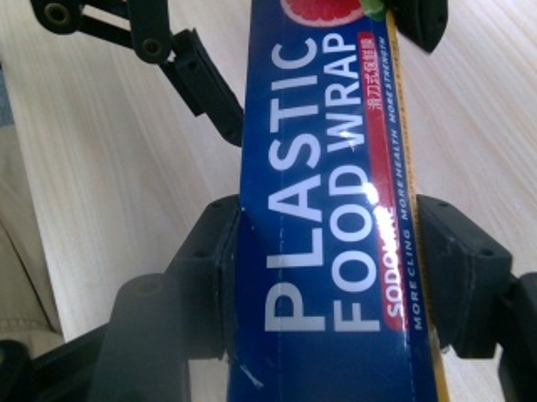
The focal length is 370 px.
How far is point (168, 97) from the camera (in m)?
0.26
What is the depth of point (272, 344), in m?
0.07
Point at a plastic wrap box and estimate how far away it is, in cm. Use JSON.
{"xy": [328, 208], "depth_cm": 7.8}
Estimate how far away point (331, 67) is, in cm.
9.2
